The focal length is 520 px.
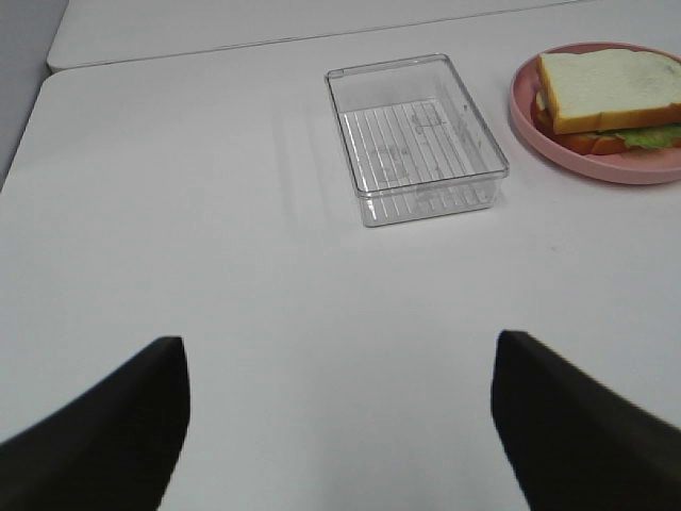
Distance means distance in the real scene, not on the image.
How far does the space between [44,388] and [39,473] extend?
37.3 centimetres

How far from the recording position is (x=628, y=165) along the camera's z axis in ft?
1.631

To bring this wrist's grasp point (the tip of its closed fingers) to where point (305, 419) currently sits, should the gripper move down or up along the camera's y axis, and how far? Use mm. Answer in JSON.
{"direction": "down", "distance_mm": 97}

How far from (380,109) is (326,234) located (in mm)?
190

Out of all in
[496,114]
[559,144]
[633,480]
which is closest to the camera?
[633,480]

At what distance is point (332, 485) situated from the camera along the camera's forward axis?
1.089ft

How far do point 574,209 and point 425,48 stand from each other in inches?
11.75

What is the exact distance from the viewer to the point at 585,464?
82mm

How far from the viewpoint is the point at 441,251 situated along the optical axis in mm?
451

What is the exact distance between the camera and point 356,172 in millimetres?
518

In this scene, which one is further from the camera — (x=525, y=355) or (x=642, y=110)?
(x=642, y=110)

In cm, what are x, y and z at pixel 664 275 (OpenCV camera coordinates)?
(26.1, 3.4, 42.4)

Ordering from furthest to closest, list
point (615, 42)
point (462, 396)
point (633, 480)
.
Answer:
point (615, 42) → point (462, 396) → point (633, 480)

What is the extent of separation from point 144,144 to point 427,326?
1.180ft

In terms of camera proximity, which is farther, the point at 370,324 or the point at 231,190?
the point at 231,190

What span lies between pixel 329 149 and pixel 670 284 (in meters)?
0.326

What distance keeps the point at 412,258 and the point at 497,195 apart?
0.111 metres

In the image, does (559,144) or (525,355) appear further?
(559,144)

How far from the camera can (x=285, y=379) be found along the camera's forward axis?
380 millimetres

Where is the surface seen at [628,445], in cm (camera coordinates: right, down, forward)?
(4.0, 3.0, 7.4)

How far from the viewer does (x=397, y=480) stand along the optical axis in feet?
1.089

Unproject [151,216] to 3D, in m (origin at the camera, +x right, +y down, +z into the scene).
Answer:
(-0.175, -0.014, 0.493)

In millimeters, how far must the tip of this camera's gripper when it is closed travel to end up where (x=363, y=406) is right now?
260

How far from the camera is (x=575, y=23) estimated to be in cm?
67.8

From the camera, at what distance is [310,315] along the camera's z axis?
414 millimetres

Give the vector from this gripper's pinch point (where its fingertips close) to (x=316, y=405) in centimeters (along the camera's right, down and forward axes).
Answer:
(-1.5, 8.9, 24.6)

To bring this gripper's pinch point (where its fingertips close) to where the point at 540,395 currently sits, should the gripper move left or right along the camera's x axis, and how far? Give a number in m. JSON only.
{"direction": "right", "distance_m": 0.037}
